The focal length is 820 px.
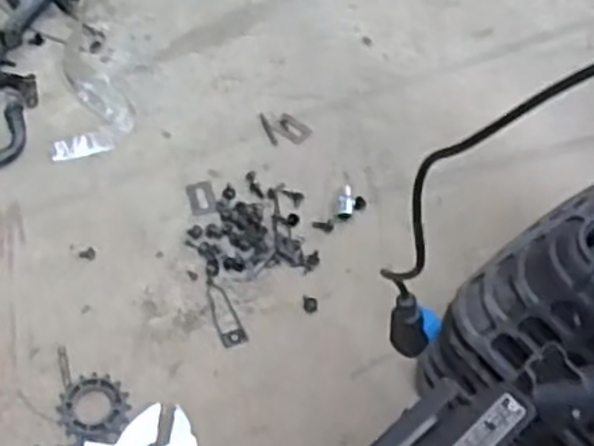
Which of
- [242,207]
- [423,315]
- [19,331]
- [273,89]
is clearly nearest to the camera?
[423,315]

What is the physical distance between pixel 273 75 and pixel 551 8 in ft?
1.342

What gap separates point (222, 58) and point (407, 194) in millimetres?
299

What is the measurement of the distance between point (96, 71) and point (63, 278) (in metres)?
0.291

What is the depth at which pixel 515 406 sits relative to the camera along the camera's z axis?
50.8 centimetres

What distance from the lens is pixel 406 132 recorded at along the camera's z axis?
3.229 ft

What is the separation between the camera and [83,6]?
103.9 cm

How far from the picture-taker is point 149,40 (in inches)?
40.89

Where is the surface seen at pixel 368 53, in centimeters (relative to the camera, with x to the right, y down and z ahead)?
(9.3, -22.0, 106.8)

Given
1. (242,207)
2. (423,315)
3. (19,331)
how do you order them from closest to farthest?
(423,315), (19,331), (242,207)

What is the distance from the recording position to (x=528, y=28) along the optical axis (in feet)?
3.639

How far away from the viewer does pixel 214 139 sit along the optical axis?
0.959 m

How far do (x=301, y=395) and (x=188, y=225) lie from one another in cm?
22.2

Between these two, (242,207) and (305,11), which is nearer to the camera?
(242,207)

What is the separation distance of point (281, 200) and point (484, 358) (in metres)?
0.317

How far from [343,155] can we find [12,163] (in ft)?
1.230

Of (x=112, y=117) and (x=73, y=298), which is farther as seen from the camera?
(x=112, y=117)

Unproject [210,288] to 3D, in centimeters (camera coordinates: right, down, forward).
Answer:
(-9.0, 6.7, 84.8)

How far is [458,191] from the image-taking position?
962 millimetres

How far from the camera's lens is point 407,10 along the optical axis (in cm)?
112.0

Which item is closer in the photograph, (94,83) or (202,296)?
(202,296)

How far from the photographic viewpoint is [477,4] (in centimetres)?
113.1

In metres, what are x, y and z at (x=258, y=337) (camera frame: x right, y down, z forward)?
(-0.039, 0.115, 0.827)
